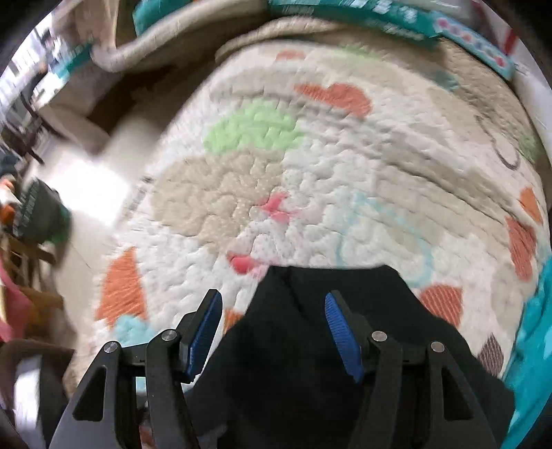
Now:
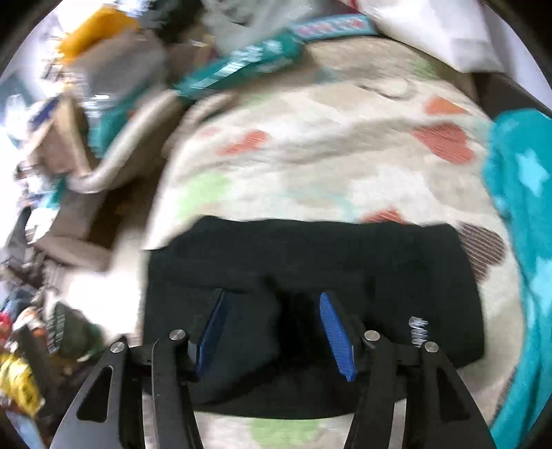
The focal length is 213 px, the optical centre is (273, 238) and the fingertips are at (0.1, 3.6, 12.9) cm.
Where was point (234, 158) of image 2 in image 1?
[316, 106]
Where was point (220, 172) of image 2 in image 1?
[290, 113]
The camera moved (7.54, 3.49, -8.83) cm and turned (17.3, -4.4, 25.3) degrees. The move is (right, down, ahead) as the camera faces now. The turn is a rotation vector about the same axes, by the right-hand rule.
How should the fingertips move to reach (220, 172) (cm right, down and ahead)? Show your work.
In image 1: (290, 113)
Lens distortion: large, but it mostly cancels out here
With the camera's turn undone = (290, 113) rotated by (-17.3, 4.4, -25.3) degrees = (267, 187)
Parallax in x = 267 − 220 = 47 px
Pixels from centre = 267 − 273 = -6 px
Depth = (focal length × move right − pixels from centre × move ahead) ÷ parallax = (213 × 7.54 − (-6) × (-8.83)) ÷ 47 = (1606.02 − 52.98) ÷ 47 = 1553.04 ÷ 47 = 33.0 cm
Right of the camera ≈ -8.6 cm
Down from the camera ≈ -10.8 cm
From the fingertips = (right, down, depth) − fingertips = (-8.6, -10.8, 33.0) − (0.1, 3.6, 12.9) = (-8.7, -14.4, 20.1) cm
Between the fingers? no
